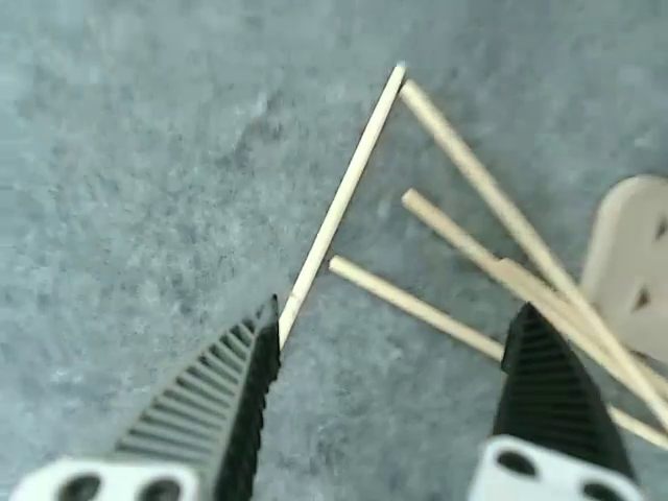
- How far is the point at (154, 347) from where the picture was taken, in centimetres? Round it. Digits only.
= 19
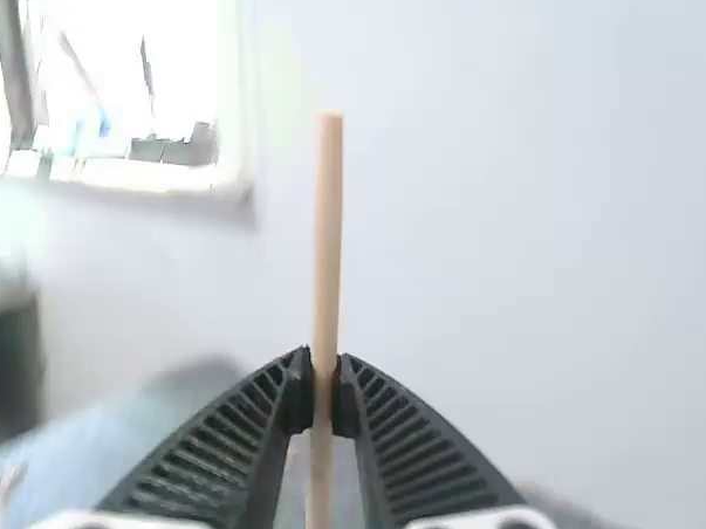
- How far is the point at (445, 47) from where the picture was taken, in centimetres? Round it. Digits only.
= 50
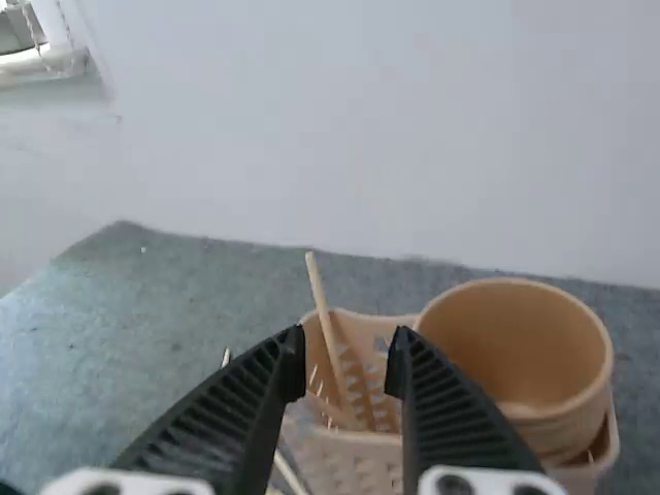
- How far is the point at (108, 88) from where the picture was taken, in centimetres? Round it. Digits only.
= 61
